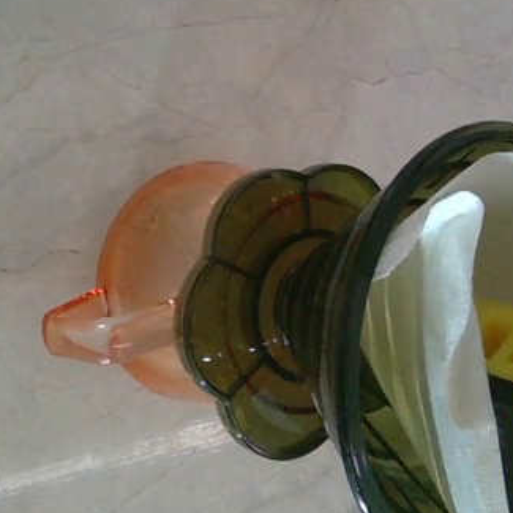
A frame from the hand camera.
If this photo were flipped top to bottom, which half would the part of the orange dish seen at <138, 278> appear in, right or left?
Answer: Left
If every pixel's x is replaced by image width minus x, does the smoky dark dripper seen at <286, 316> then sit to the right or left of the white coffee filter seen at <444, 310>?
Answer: Right
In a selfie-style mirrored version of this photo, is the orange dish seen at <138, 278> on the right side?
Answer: Yes
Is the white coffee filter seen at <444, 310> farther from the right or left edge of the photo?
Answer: Left
